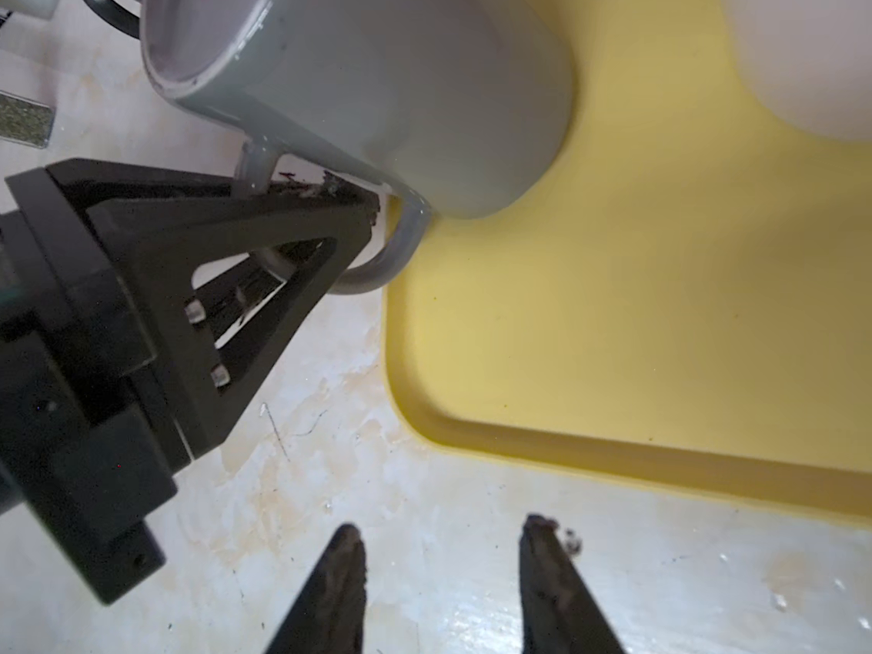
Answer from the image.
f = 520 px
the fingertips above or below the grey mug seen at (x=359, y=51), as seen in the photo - below
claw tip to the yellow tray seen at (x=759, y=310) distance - 0.117 metres
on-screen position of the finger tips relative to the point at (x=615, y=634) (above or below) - above
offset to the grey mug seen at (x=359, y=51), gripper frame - 0.017 metres to the left / 0.071 metres up / 0.071 metres forward
